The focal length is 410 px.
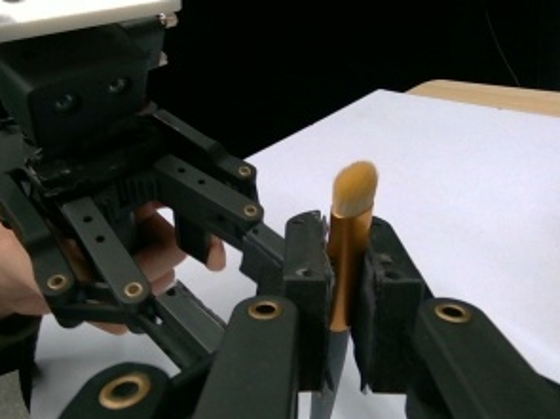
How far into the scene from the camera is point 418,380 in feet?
0.23

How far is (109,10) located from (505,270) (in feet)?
0.83

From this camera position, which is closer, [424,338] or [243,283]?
[424,338]

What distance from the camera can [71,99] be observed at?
152 millimetres

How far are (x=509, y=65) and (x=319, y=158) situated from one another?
111.3 cm

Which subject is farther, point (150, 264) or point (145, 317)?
point (150, 264)

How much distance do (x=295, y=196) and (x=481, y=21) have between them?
3.755ft

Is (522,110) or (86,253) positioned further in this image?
(522,110)

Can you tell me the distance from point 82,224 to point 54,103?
4.3 cm

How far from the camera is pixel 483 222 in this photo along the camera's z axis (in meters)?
0.30

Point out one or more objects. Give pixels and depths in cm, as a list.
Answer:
- small brush (348,241): 7.9 cm

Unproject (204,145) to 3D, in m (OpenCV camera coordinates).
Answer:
(-0.033, -0.028, 0.183)

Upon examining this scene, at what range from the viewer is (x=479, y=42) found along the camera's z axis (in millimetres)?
1248

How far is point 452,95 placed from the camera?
546 mm

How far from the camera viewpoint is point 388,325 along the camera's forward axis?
0.08 meters

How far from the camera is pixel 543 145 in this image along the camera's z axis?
351 millimetres

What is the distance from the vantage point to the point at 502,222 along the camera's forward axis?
29.0cm

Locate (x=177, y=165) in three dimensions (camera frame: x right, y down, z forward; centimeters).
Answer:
(-4.3, -1.8, 17.4)
